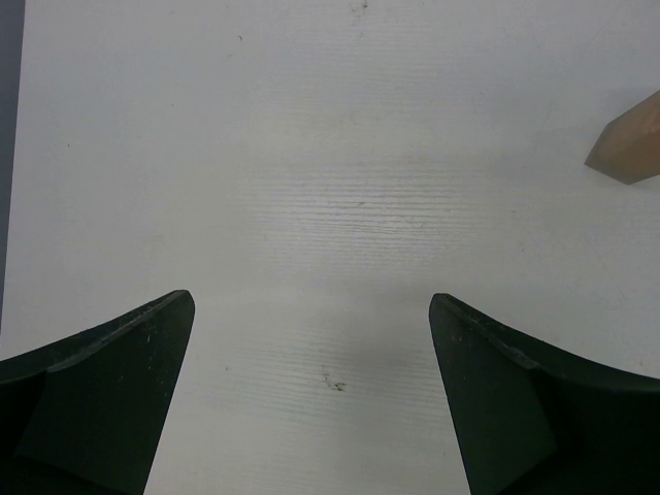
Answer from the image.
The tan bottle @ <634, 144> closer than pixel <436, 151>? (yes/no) Yes
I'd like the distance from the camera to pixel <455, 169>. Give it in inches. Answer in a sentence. From where the picture was taken, pixel <455, 169> is about 10.9 in away.
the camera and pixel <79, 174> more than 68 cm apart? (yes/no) No
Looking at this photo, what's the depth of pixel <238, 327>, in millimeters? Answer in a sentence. Looking through the camera, pixel <238, 327> is about 298 mm away.
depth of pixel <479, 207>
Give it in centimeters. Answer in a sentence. The estimated depth of pixel <479, 207> from the camera is 27.3 cm.
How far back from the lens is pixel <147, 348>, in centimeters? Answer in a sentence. The distance from the camera to pixel <147, 348> is 11.3 cm.
